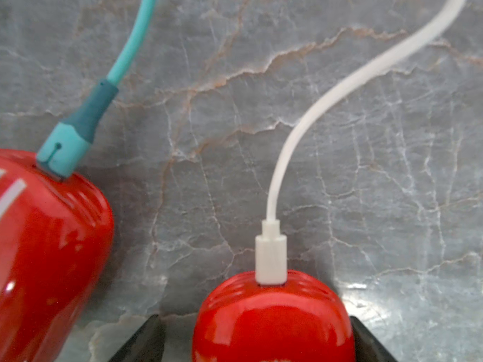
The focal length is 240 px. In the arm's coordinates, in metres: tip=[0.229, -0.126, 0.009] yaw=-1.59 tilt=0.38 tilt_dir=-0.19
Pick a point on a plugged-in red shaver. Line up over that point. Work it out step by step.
Plugged-in red shaver: at (272, 346)
Where the gripper would land: (254, 329)
Gap right in the image ≈ 0.004 m
Gap up in the image ≈ 0.014 m (as if seen from straight overhead; perspective puts the point's pixel below the landing spot)
Image right, in the arm's axes = (cos(yaw), sin(yaw)) = (cos(-1.59), sin(-1.59)) = (-0.019, -1.000)
Image up, in the arm's axes = (-sin(yaw), cos(yaw)) = (1.000, -0.019)
Move = gap right × image right + gap up × image up = 0.004 × (-0.019, -1.000) + 0.014 × (1.000, -0.019) = (0.014, -0.004) m
New position = tip + move = (0.229, -0.126) + (0.014, -0.004) = (0.243, -0.130) m
Distance to move = √(0.014² + (-0.004)²) = 0.015 m
Lined up before the move (within 0.02 m)? 0.015 < 0.02, so yes
